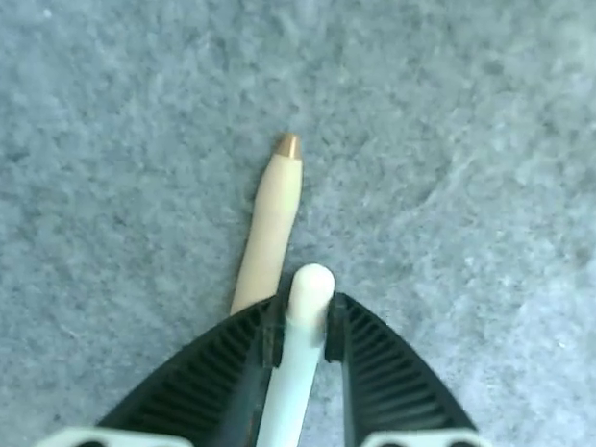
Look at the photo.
Prompt: Find the distance between pixel (307, 295) and the camera. (Unit: centimeters)
Response: 11.4

Prompt: Depth to the beige pen at pixel (273, 216), please. (Unit: centimeters)
Response: 10.8

Prompt: Work out how far pixel (255, 264) is from pixel (505, 408). (Unit: centimeters)
Response: 9.2

Prompt: distance camera the white pen at pixel (307, 288)
(Unit: centimeters)
Response: 11.5

Prompt: distance camera pixel (13, 192)
(Unit: centimeters)
Response: 11.2

